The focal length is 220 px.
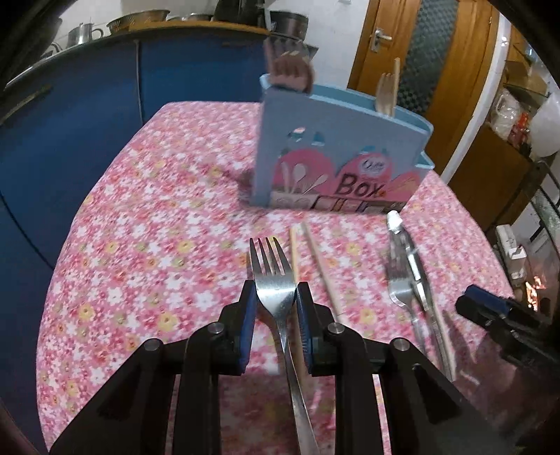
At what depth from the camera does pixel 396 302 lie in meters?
0.149

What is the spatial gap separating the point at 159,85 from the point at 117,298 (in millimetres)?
517

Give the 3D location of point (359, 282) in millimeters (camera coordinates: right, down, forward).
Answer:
(63, 38, 158)

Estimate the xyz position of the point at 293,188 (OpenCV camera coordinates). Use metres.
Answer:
(0.013, -0.040, 0.187)

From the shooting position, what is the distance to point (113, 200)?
172 millimetres

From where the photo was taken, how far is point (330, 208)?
0.212 metres

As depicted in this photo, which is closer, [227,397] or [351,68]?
[227,397]

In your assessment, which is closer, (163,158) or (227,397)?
(227,397)

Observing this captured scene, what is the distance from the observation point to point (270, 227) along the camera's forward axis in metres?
0.181

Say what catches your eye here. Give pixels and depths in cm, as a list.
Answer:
- tabletop (146, 245): 14.9 cm
- blue utensil box (336, 154): 16.0 cm
- table knife (413, 266): 17.3 cm
- steel fork (272, 277): 12.9 cm

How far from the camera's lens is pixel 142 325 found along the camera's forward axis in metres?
0.109

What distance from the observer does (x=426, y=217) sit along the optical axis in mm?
237

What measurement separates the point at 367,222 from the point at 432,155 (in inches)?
57.83

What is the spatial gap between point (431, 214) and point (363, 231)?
14.6cm

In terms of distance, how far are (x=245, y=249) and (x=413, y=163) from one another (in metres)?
0.176

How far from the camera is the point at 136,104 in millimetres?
346

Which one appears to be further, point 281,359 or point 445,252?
point 445,252

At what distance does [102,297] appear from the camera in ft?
0.367
